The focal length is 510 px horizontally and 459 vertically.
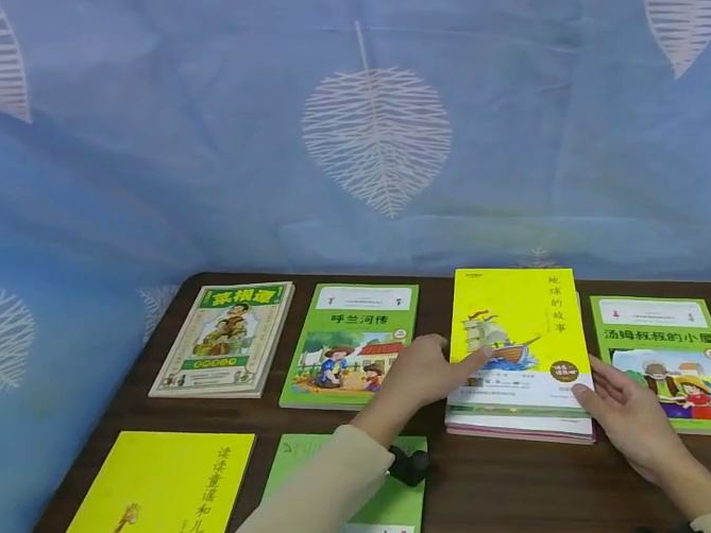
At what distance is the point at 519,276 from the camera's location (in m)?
0.693

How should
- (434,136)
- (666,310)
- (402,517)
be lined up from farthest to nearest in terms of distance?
(666,310), (434,136), (402,517)

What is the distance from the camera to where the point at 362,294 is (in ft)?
2.455

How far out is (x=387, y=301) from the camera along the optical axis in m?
0.731

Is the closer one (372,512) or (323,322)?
(372,512)

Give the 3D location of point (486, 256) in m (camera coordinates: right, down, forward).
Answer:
(0.192, -0.016, 0.722)

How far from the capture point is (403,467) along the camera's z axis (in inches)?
18.44

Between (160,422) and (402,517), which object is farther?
(160,422)

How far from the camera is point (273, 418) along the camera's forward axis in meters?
0.617

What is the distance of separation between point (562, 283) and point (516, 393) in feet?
0.668

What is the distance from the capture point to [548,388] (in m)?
0.547

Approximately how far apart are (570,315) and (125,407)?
0.578 meters

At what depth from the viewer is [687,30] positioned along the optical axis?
1.355ft

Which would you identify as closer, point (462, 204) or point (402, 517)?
point (402, 517)

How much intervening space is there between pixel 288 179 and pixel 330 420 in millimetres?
325

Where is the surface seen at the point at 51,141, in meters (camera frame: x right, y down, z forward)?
(-0.289, -0.133, 0.540)

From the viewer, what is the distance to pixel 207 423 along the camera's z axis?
2.065ft

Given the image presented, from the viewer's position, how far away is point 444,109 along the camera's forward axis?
541 mm

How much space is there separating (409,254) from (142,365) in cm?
40.2

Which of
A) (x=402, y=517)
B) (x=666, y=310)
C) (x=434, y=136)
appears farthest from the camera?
(x=666, y=310)

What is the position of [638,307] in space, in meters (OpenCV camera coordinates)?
(0.390, 0.063, 0.653)

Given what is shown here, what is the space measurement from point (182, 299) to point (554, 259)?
1.830ft

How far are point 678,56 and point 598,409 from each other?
1.260 feet
